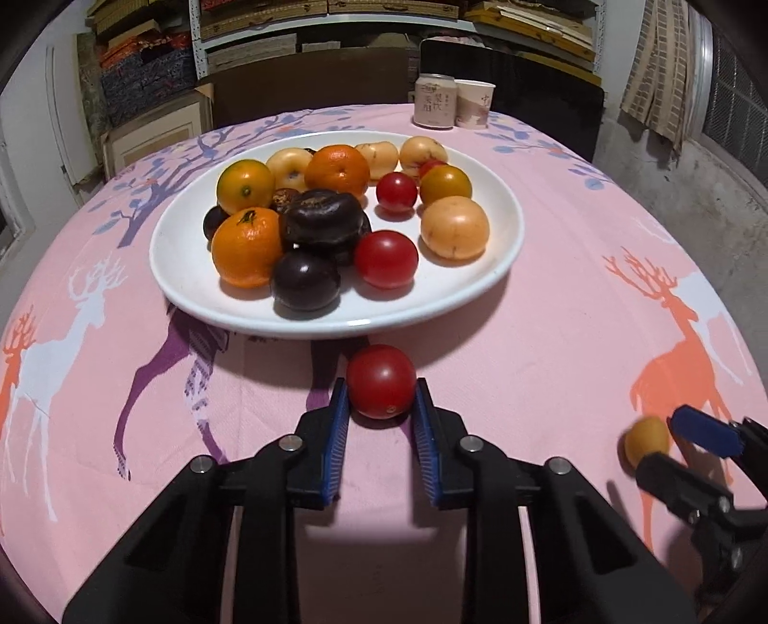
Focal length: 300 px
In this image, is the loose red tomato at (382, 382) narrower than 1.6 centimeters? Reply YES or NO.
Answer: NO
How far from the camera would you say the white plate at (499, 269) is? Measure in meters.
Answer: 0.125 meters
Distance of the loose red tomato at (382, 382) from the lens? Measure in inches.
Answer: 4.2 inches
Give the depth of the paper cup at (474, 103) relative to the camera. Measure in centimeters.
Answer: 35.9 centimeters
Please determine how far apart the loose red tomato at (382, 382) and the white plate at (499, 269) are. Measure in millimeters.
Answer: 73 millimeters
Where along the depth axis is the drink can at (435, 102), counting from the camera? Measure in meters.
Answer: 0.348 meters
